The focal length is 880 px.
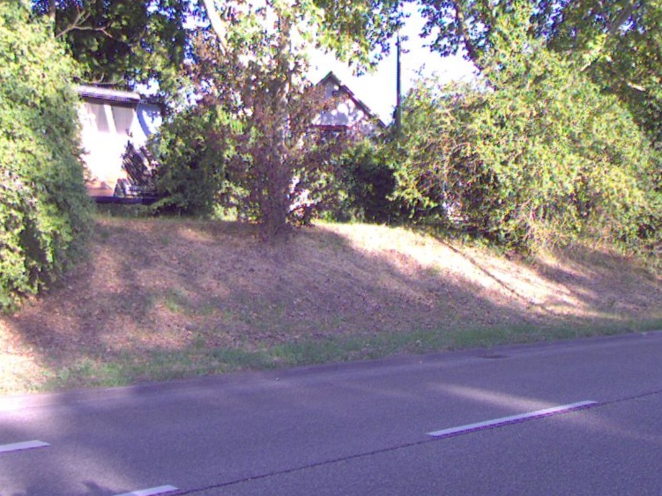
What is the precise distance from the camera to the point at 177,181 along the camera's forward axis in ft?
76.5

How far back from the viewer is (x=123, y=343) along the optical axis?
12.4 metres

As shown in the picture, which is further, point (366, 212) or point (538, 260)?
point (366, 212)

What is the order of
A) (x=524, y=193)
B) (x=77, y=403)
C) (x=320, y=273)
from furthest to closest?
(x=524, y=193)
(x=320, y=273)
(x=77, y=403)

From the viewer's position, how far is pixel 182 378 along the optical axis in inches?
415

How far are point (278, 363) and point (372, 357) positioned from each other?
1808mm

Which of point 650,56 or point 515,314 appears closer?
point 515,314

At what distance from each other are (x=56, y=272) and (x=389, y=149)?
19.2 m

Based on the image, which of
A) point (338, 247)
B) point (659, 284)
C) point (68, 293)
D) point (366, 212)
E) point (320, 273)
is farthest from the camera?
point (366, 212)

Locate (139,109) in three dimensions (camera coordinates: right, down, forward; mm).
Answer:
(-5254, -3668, 23641)

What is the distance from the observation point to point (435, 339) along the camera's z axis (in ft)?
49.2

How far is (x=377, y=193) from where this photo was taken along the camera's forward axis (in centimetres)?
3101

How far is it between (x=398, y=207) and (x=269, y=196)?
1330 cm

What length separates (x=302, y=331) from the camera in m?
15.0

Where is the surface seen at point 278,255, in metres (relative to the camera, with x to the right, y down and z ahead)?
(-1.14, 0.17, 18.77)

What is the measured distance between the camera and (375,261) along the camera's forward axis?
2088cm

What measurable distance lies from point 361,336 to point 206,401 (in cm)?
563

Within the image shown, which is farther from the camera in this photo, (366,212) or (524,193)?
(366,212)

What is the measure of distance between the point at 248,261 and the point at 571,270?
11347mm

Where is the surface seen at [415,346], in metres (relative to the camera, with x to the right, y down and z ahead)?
(1.33, 1.53, 14.36)

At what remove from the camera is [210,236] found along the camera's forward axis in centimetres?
1882

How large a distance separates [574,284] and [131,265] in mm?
13513

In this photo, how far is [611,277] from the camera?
2688cm
